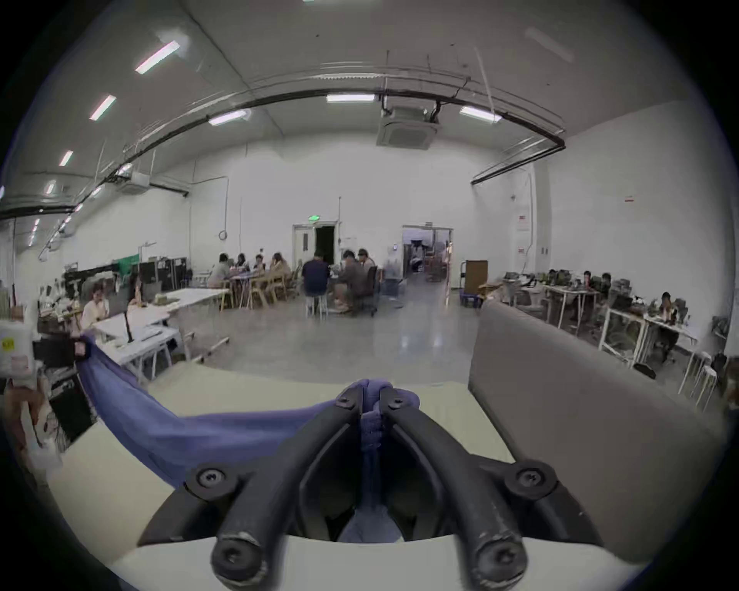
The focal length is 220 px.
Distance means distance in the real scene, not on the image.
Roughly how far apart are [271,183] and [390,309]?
18.557ft

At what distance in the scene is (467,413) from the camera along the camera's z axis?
0.908m

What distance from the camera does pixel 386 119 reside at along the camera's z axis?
2699mm

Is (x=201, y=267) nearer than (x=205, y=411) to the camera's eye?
No

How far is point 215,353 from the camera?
2322mm

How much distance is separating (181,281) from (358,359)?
7.685 m

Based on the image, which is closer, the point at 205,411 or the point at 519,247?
the point at 205,411

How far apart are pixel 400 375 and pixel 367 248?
5.188 m

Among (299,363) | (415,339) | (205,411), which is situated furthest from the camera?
(415,339)

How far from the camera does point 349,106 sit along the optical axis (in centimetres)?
453.4

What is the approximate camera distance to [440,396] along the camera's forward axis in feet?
3.474

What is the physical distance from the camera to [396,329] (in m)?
3.599

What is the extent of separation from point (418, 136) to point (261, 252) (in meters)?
5.832

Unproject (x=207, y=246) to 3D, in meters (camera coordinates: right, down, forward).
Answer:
(-5.899, -1.806, 6.422)

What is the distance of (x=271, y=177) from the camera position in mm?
6145

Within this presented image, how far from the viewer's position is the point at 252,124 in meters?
3.908

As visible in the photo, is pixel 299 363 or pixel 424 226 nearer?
pixel 299 363

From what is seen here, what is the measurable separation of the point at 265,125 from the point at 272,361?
6.178 m

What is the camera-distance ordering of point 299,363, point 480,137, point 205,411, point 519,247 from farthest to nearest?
point 519,247
point 480,137
point 299,363
point 205,411

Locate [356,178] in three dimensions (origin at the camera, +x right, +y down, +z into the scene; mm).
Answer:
(-393, -3723, 6329)

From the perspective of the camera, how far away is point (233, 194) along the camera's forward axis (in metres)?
6.147

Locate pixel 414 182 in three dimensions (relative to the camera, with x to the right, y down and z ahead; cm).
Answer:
(147.6, -369.0, 641.0)

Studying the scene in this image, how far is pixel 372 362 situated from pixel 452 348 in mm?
1181
